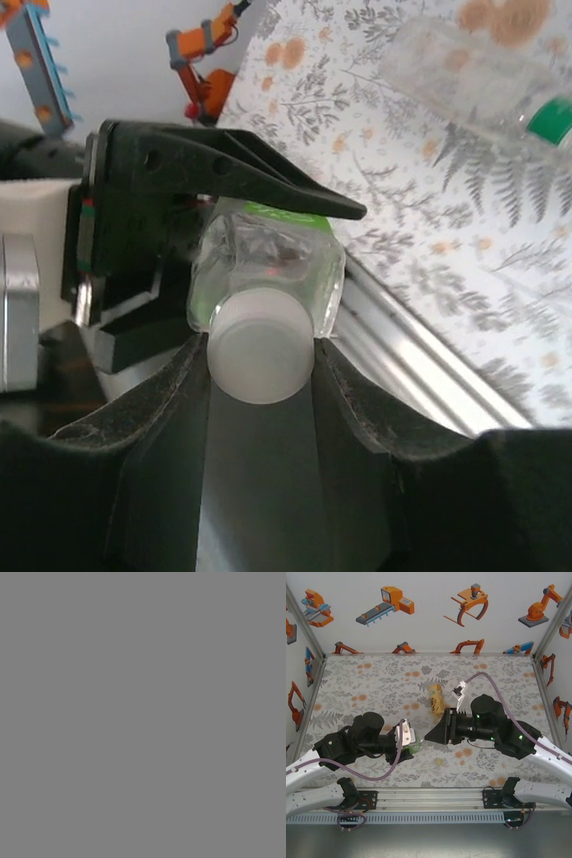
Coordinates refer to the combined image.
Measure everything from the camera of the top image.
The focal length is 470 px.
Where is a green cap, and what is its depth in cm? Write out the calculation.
Position in the image: (561, 121)
Edge pixels: (543, 106), (568, 130)
Size in pixels = √((568 - 543)² + (130 - 106)²) = 35 px
Physical size ≈ 2.5 cm
Depth = focal length × physical size / size in pixels = 470 × 2.5 / 35 = 33.6 cm
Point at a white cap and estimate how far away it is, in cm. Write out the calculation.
Position in the image: (260, 349)
Edge pixels: (260, 287), (260, 404)
Size in pixels = 404 - 287 = 117 px
Physical size ≈ 3.6 cm
Depth = focal length × physical size / size in pixels = 470 × 3.6 / 117 = 14.5 cm
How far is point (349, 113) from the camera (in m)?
0.522
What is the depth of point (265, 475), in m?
0.603
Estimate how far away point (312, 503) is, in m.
0.539
